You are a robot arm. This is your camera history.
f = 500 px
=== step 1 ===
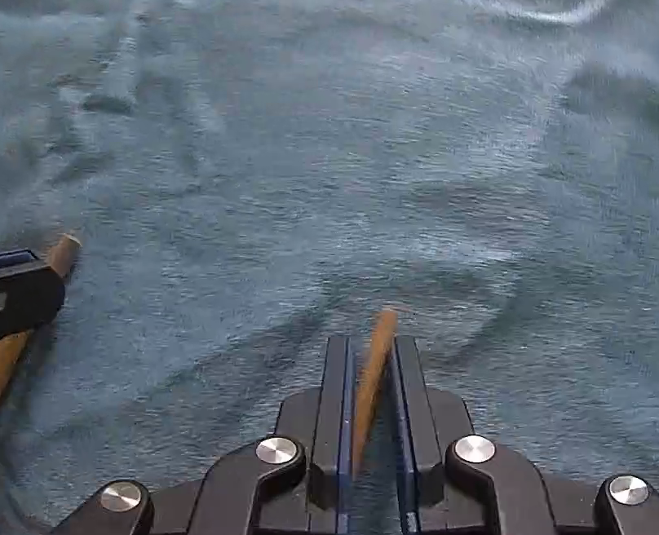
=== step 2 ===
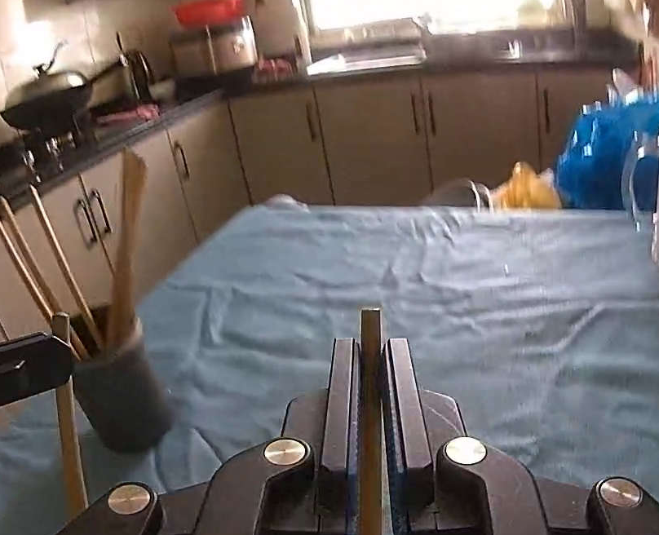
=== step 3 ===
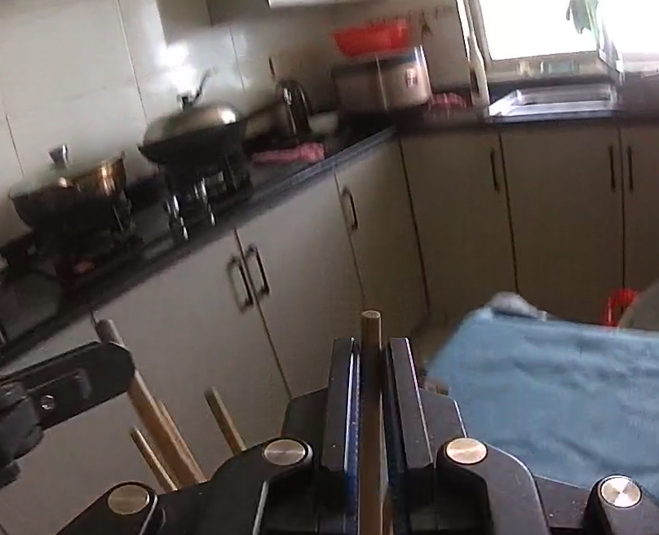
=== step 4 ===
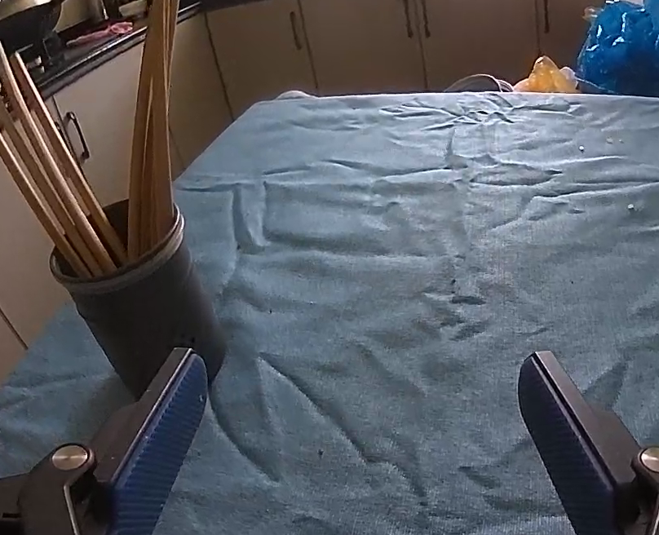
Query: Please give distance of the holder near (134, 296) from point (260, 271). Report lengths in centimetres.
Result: Around 14.2 cm.
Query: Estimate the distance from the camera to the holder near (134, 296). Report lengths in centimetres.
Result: Around 24.1 cm.
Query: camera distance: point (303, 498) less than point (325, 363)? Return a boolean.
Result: True
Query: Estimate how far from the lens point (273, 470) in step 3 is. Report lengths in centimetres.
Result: Around 7.7 cm.
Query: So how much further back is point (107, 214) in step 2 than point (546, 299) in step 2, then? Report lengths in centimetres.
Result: Around 80.1 cm.
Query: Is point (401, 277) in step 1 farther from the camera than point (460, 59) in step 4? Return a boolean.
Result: False
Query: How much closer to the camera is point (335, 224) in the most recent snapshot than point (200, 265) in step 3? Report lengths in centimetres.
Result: 63.0 cm.
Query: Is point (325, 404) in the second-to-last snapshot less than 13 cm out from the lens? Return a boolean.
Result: True
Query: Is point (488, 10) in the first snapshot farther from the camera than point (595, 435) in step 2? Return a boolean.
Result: False
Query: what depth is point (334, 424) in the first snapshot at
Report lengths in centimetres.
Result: Around 9.0 cm.
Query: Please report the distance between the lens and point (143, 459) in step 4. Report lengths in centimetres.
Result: Around 8.1 cm.
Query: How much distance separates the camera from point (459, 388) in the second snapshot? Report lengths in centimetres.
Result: Around 39.3 cm.
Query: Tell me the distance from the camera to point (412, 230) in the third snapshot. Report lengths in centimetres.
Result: Around 173.2 cm.
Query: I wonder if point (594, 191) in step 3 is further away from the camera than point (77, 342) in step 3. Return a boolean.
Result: True
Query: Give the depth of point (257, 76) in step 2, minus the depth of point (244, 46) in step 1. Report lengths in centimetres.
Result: 163.2 cm.
